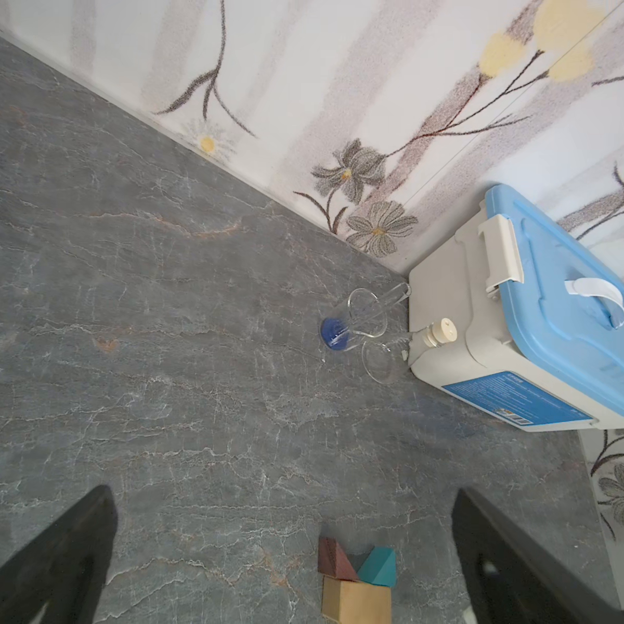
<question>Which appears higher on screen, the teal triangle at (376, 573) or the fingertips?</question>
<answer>the fingertips</answer>
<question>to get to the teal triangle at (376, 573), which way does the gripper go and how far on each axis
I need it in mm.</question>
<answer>93 mm to the right, then 275 mm down, then 129 mm forward</answer>
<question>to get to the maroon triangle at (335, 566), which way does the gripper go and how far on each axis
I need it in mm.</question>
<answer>50 mm to the right, then 249 mm down, then 121 mm forward</answer>
